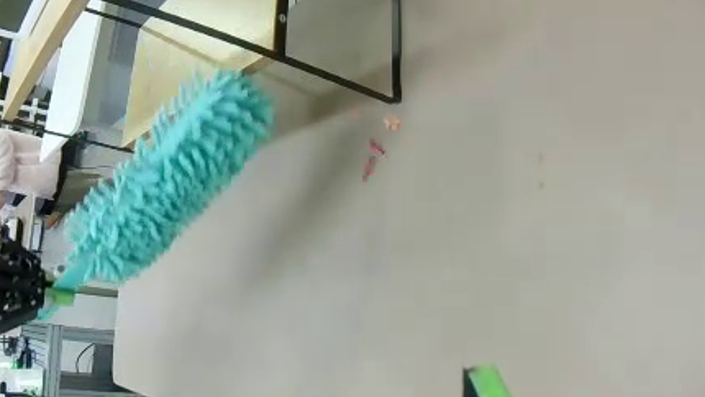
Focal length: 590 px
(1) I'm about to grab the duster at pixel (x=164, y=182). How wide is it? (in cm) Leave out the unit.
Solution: 9.6
